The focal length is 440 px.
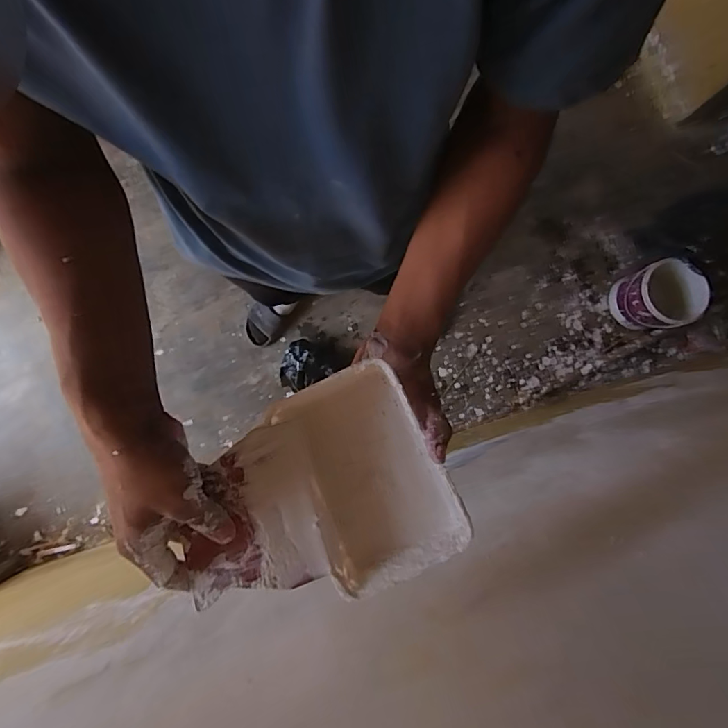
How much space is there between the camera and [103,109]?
247 mm

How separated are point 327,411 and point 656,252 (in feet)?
4.094

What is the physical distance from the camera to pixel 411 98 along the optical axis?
0.237 m

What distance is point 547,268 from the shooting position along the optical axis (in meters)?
1.306

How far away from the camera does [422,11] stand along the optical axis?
0.182 meters

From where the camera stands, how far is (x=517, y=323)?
4.289 feet

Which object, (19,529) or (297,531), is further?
(19,529)

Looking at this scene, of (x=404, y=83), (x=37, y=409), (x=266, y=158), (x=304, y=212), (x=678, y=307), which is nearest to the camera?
(x=404, y=83)

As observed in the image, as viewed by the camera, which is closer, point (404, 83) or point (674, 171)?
point (404, 83)

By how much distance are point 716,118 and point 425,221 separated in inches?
59.14

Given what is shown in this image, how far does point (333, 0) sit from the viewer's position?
0.175 meters

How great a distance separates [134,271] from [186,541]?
0.223 metres

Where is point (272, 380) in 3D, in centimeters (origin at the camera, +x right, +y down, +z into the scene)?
(-26.4, 4.0, 129.3)

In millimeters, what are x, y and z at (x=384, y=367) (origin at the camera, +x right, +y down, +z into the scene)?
(17, 1, 374)

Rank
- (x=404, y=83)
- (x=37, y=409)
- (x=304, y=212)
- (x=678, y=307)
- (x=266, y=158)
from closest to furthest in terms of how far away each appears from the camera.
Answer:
(x=404, y=83) → (x=266, y=158) → (x=304, y=212) → (x=678, y=307) → (x=37, y=409)

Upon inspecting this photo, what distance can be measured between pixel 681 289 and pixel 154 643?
134.3cm

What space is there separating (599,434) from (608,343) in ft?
1.923

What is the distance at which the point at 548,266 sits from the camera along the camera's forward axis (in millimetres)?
1304

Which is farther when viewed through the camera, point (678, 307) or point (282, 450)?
point (678, 307)

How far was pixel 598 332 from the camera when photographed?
1.304 meters

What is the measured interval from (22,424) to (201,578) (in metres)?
1.233

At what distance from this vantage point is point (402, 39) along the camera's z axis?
0.197 m

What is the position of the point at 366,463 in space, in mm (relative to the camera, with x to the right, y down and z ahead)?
(2, 86, 405)
